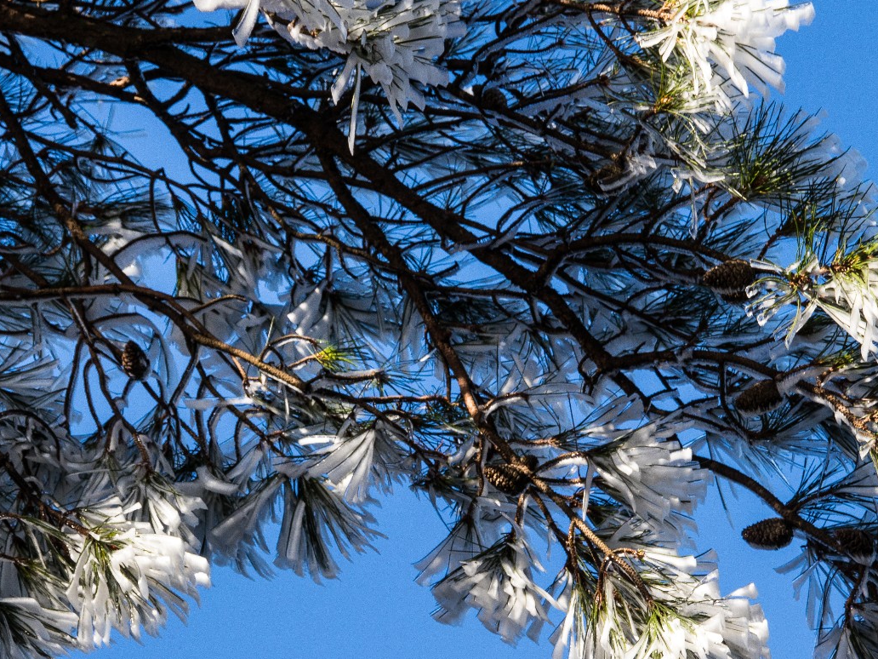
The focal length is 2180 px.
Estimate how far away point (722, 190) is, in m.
1.813
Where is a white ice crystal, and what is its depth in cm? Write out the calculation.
Pixel: (662, 640)
Endpoints: (554, 644), (768, 633)
Span in the image = sqrt((768 - 554)^2 + (644 - 633)^2) = 214 px
Actual span: about 17.4 cm
Distance = focal length * actual span / span in the image = 2180 * 17.4 / 214 = 177.3 cm
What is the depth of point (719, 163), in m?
1.801
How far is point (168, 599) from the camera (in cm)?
181.5
